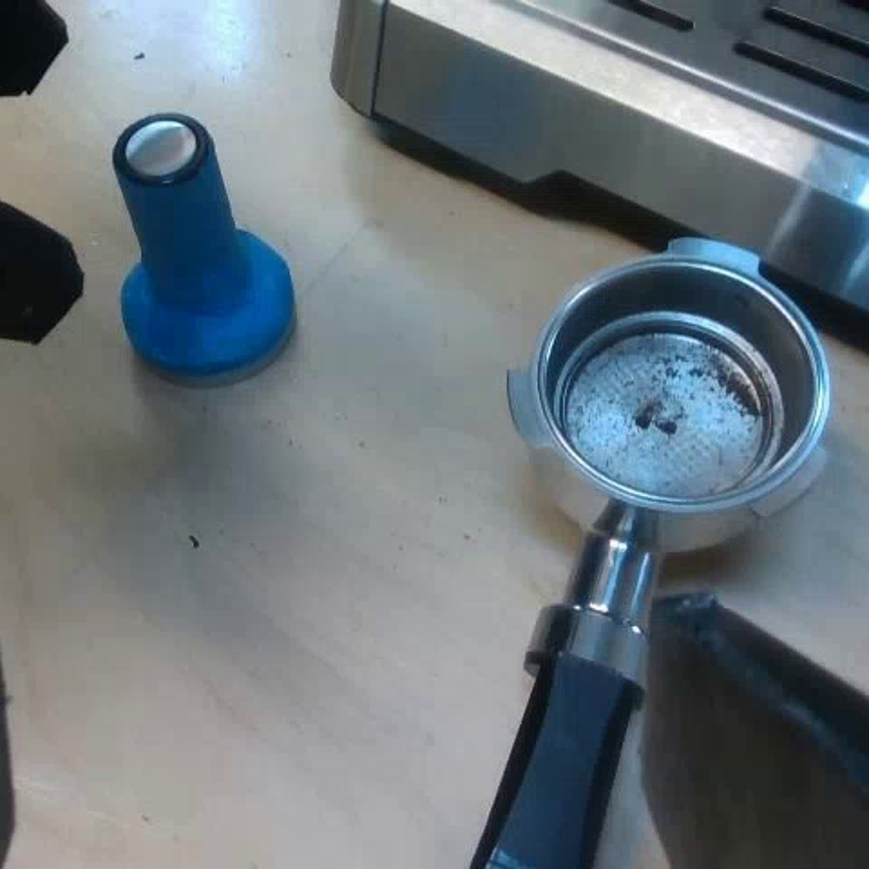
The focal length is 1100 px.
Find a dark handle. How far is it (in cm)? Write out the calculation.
Location: (545, 822)
Endpoints: (508, 757), (609, 791)
Size in the image = √((609 − 508)² + (791 − 757)²) = 107 px
Actual size ≈ 2.1 cm
Distance = focal length × actual size / size in the image = 1100 × 2.1 / 107 = 21.6 cm
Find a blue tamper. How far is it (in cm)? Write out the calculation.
Location: (207, 297)
Endpoints: (198, 121), (212, 380)
Size in the image = √((212 − 198)² + (380 − 121)²) = 259 px
Actual size ≈ 7.3 cm
Distance = focal length × actual size / size in the image = 1100 × 7.3 / 259 = 31.0 cm
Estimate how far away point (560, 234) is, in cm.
33.3
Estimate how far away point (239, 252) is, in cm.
30.4
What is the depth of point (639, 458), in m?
0.245
